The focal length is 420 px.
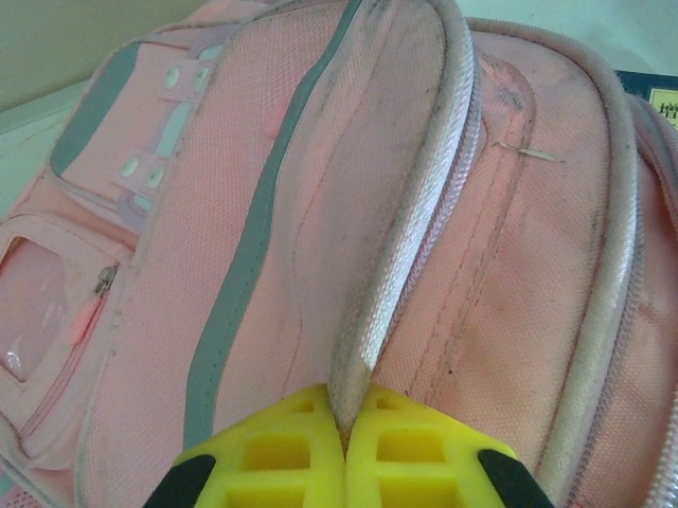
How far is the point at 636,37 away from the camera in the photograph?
39.1 centimetres

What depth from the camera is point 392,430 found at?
0.234ft

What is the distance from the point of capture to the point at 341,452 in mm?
64

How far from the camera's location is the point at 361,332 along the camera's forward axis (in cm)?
7.9

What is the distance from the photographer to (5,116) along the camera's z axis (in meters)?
0.371

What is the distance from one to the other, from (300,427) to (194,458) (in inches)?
0.71

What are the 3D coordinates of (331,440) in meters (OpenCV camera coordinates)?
(-0.001, 0.031, 0.068)

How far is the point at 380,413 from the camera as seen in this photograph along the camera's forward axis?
0.076 m

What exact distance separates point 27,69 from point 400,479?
451 millimetres

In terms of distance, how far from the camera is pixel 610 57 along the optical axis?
384mm

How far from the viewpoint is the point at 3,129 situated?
0.365m

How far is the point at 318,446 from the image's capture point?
0.067 metres

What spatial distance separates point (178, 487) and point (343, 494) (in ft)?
0.074

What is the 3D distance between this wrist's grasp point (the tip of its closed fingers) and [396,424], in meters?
0.023

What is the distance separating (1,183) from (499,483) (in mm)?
430

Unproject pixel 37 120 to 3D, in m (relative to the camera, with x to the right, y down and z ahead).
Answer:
(-0.268, -0.118, 0.365)

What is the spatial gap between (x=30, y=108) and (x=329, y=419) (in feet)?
1.436

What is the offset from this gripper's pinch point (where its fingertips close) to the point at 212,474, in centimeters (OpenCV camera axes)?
(-2.0, -0.3, -3.5)

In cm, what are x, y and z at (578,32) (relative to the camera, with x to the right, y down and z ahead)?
(22.8, -21.1, 39.3)
